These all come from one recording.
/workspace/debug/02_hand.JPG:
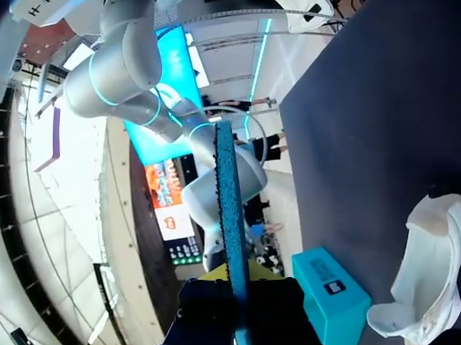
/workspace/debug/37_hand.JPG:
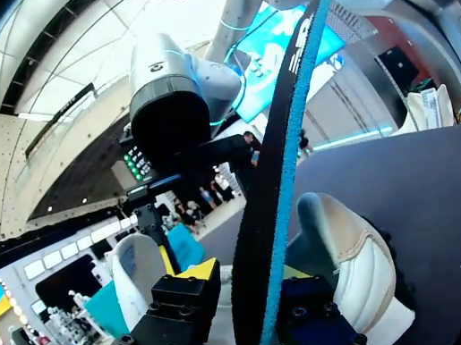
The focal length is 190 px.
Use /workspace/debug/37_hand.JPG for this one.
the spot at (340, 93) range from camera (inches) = 115.5
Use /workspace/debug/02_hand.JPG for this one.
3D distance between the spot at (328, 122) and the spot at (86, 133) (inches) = 248.2
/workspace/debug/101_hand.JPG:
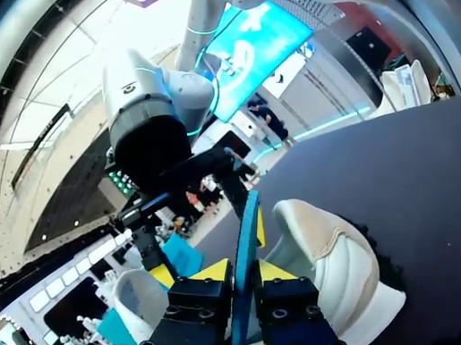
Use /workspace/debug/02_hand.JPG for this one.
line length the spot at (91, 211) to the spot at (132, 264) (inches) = 76.5
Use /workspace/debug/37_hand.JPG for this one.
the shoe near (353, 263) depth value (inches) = 2.5
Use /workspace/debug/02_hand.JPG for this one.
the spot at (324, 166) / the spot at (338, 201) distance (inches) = 4.9
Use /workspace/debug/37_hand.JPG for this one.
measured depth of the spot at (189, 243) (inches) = 23.5
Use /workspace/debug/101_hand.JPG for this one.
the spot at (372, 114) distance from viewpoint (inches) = 40.6
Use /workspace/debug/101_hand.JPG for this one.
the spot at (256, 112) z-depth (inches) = 189.2
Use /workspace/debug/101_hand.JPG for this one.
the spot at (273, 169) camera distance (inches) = 34.6
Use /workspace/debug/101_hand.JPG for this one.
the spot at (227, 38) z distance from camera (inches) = 48.3
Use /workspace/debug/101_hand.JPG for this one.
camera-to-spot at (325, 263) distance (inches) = 3.1
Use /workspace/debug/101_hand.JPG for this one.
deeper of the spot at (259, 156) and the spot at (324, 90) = spot at (259, 156)
